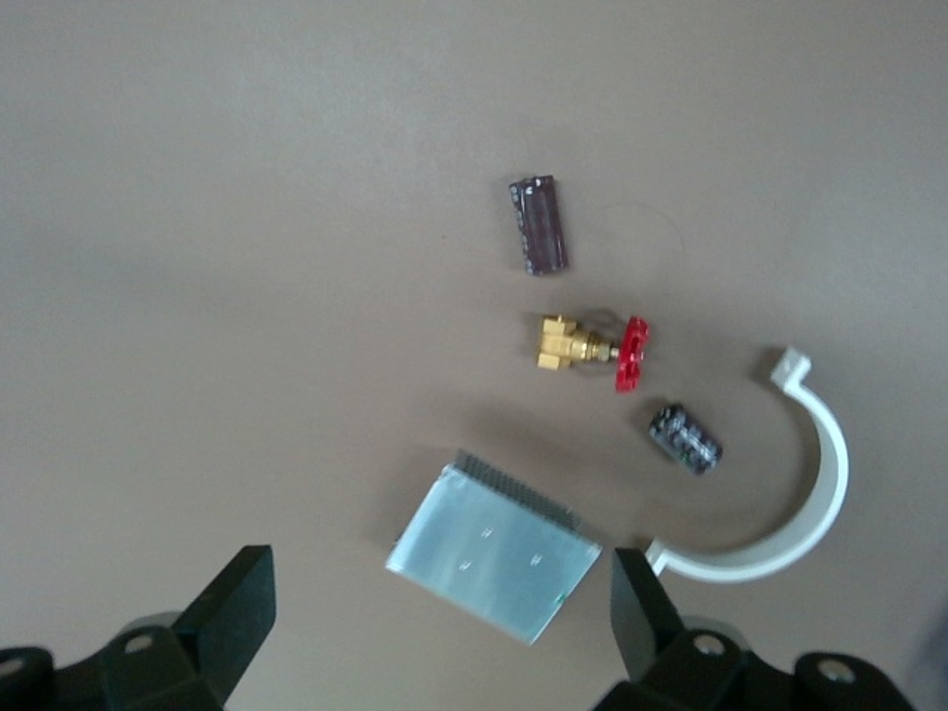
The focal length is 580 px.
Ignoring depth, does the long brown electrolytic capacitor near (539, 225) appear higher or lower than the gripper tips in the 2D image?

higher

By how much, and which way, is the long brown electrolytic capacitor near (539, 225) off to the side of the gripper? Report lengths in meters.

right: 0.050 meters

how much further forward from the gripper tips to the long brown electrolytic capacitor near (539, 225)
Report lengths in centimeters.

around 22.5 centimeters

